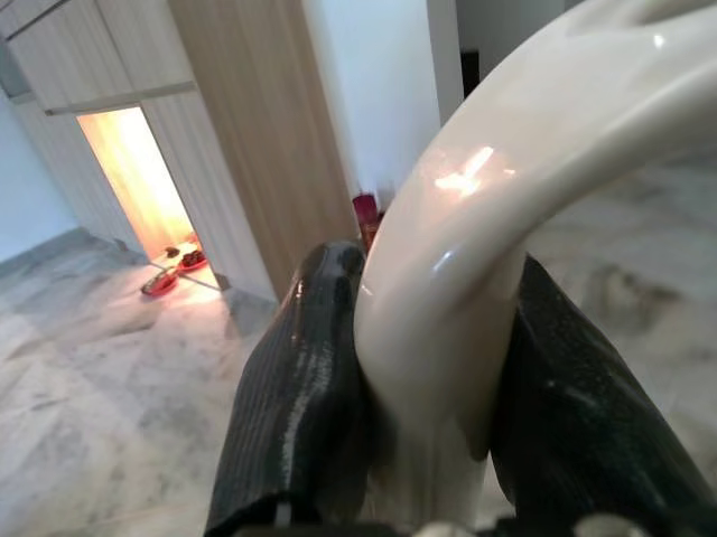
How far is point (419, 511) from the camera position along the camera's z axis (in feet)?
0.245

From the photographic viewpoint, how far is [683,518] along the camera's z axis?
69 mm

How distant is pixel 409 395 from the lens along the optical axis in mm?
61

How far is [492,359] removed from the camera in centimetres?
6.1

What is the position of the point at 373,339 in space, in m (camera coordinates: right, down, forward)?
(0.002, 0.010, 0.061)

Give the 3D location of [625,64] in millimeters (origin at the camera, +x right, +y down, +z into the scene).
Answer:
(39, -29, 66)

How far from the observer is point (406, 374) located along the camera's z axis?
5.9 cm

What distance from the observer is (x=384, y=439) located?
0.220 feet

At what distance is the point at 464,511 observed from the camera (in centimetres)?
7.9

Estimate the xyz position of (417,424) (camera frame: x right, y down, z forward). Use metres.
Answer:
(0.008, 0.023, 0.064)

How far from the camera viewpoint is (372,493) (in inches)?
2.99

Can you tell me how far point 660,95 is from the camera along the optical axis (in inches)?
2.48
